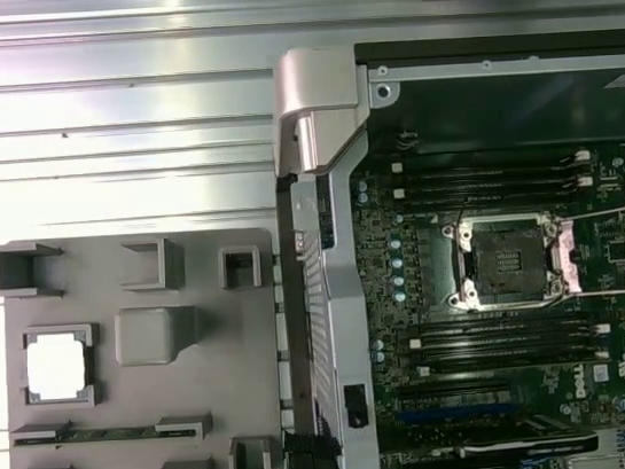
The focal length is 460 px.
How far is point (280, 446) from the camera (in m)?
0.36
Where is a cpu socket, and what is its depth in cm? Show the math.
Location: (505, 270)
Edge pixels: (453, 265), (551, 258)
Size in pixels = sqrt((551 - 453)**2 + (265 - 258)**2) = 98 px
Physical size ~ 7.9 cm
Distance from the camera = focal length * physical size / size in pixels = 460 * 7.9 / 98 = 37.1 cm
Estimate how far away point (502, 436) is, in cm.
29.5
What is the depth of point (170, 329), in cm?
23.1
